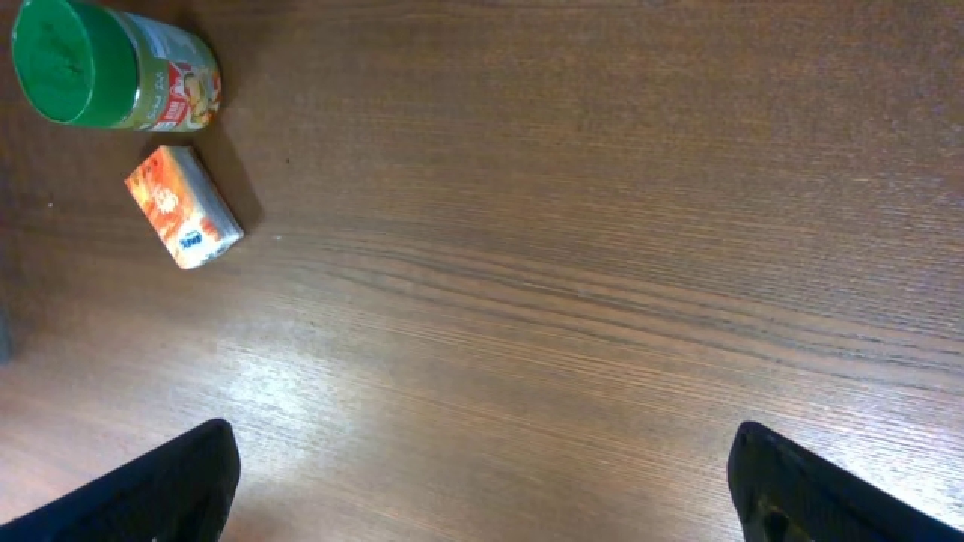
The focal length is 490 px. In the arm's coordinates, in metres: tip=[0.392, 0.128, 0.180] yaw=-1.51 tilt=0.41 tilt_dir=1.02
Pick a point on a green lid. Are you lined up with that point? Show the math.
Green lid: pixel (76, 62)
Spot straight below the gripper: (595, 272)
Error right in the picture ≈ -0.264 m
Error up in the picture ≈ 0.110 m
Picture right, in the arm's axes = (cos(yaw), sin(yaw)) = (cos(-1.51), sin(-1.51)) = (0.061, -0.998)
Picture up, in the arm's axes = (-sin(yaw), cos(yaw)) = (0.998, 0.061)
Move = error right · picture right + error up · picture up = -0.264 · (0.061, -0.998) + 0.110 · (0.998, 0.061) = (0.094, 0.270) m
New position = tip + move = (0.392, 0.128) + (0.094, 0.270) = (0.486, 0.398) m
Length of the move = √(0.094² + 0.270²) = 0.286 m
Lined up (within 0.02 m)? 0.286 ≥ 0.02, so no
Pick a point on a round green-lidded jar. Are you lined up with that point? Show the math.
Round green-lidded jar: pixel (115, 70)
Spot straight below the gripper: (595, 272)
Error right in the picture ≈ -0.248 m
Error up in the picture ≈ 0.107 m
Picture right, in the arm's axes = (cos(yaw), sin(yaw)) = (cos(-1.51), sin(-1.51)) = (0.061, -0.998)
Picture up, in the arm's axes = (-sin(yaw), cos(yaw)) = (0.998, 0.061)
Move = error right · picture right + error up · picture up = -0.248 · (0.061, -0.998) + 0.107 · (0.998, 0.061) = (0.092, 0.254) m
New position = tip + move = (0.392, 0.128) + (0.092, 0.254) = (0.484, 0.382) m
Length of the move = √(0.092² + 0.254²) = 0.270 m
Lined up (within 0.02 m)? 0.270 ≥ 0.02, so no
